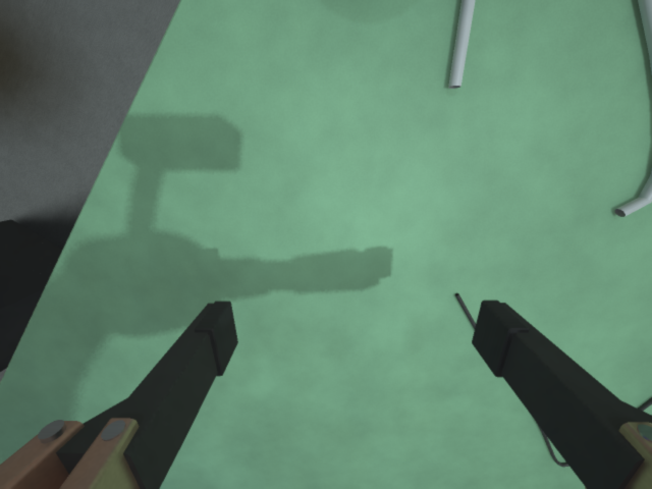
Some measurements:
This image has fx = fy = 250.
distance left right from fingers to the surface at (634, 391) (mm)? right by 259
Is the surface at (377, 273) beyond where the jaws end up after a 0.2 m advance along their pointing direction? No
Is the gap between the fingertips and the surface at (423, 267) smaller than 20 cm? Yes
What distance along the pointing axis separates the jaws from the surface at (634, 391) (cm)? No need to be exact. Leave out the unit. 7
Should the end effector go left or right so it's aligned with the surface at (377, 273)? right
